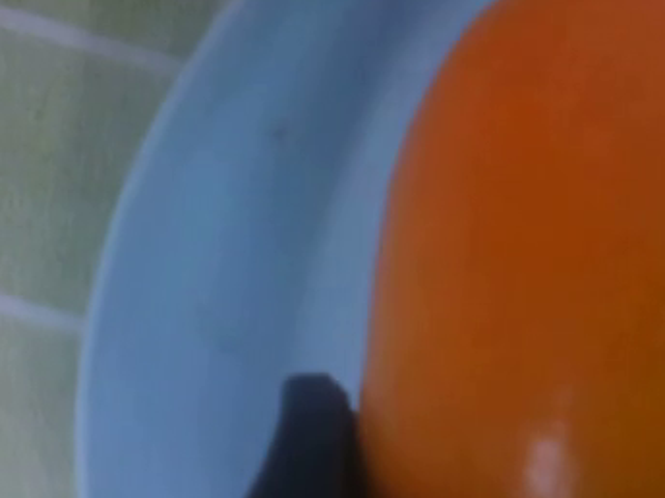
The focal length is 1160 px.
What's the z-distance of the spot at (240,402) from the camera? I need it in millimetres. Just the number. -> 163
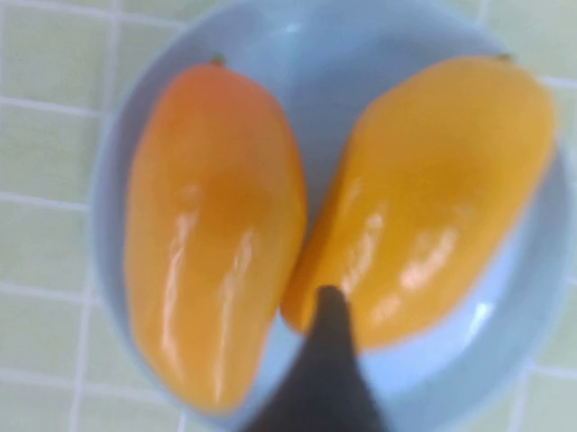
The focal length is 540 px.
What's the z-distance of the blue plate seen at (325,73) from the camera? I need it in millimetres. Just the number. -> 219
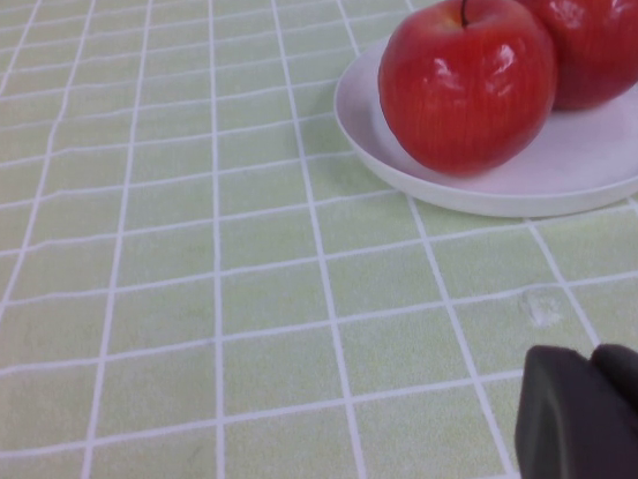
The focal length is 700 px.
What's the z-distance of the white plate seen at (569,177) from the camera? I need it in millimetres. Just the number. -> 345
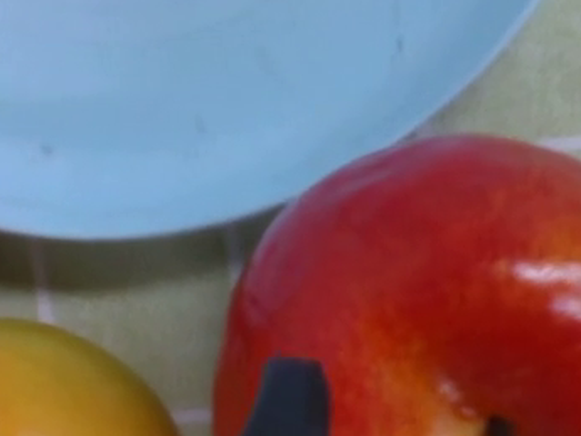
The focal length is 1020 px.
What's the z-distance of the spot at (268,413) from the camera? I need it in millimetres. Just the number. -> 96
